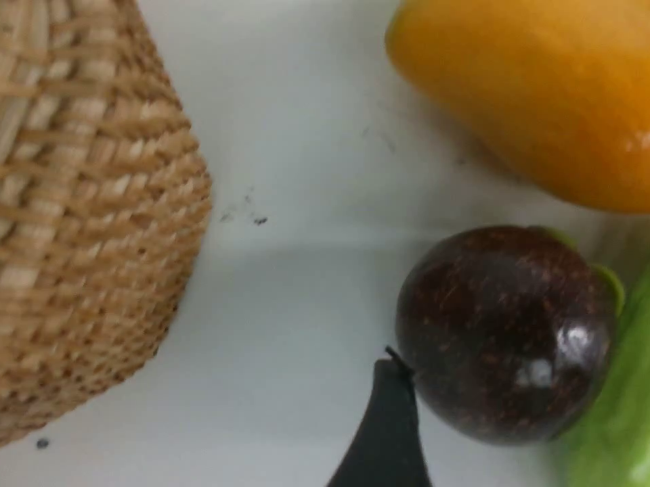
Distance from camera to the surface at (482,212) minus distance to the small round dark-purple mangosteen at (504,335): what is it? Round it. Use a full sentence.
The additional distance from the camera to the surface at (482,212), beyond the small round dark-purple mangosteen at (504,335), is 7 cm.
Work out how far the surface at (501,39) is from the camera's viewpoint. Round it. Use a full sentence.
The surface at (501,39) has a depth from the camera of 18 cm.
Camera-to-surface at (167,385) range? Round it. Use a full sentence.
From the viewpoint of this photo, the surface at (167,385) is 21 cm away.
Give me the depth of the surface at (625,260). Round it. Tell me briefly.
The depth of the surface at (625,260) is 23 cm.
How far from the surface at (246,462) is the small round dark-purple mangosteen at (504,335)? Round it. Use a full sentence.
distance from the small round dark-purple mangosteen at (504,335) to the surface at (246,462) is roughly 10 cm
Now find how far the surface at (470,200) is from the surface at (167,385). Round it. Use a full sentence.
The distance from the surface at (167,385) to the surface at (470,200) is 13 cm.
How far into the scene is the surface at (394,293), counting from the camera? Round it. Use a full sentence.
The distance from the camera to the surface at (394,293) is 22 cm.
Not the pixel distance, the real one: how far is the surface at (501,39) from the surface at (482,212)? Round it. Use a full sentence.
The surface at (501,39) and the surface at (482,212) sit about 7 cm from each other.
